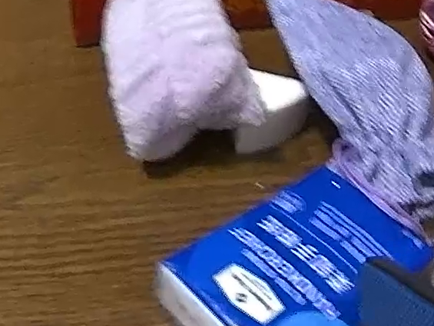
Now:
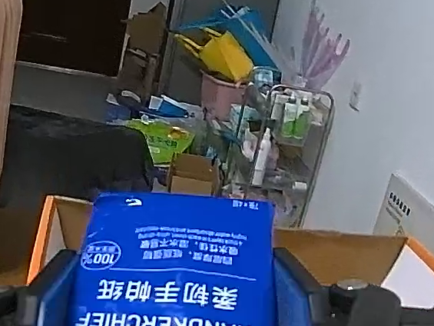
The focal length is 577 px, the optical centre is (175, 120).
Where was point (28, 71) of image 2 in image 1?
out of view
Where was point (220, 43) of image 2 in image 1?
out of view
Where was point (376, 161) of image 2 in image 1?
out of view
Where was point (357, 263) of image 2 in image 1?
out of view
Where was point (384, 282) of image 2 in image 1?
out of view
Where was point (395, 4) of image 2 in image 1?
out of view
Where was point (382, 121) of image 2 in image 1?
out of view
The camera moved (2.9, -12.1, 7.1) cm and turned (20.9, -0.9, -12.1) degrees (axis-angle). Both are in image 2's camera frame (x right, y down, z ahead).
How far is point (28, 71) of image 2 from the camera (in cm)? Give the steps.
In image 1: out of view, so can't triangulate
Estimated depth ≈ 460.7 cm
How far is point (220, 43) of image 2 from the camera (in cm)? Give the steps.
In image 1: out of view, so can't triangulate
Estimated depth ≈ 265.3 cm
